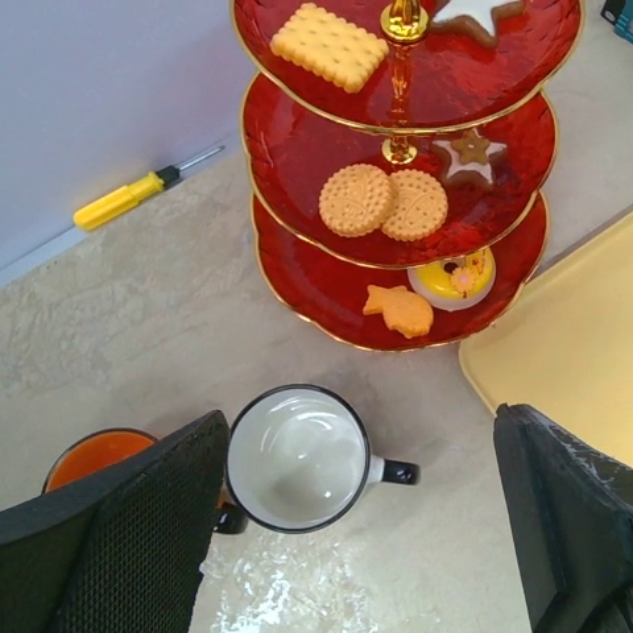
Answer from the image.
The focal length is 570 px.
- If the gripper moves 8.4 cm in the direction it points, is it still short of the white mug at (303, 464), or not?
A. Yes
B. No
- A. Yes
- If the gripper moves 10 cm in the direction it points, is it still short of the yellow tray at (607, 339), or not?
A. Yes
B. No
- A. Yes
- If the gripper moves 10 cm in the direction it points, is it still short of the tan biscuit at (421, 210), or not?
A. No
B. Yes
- B. Yes
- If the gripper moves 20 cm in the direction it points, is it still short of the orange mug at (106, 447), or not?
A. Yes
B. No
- B. No
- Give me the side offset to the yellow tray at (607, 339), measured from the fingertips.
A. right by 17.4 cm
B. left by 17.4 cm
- A. right by 17.4 cm
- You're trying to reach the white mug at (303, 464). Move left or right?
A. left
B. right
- A. left
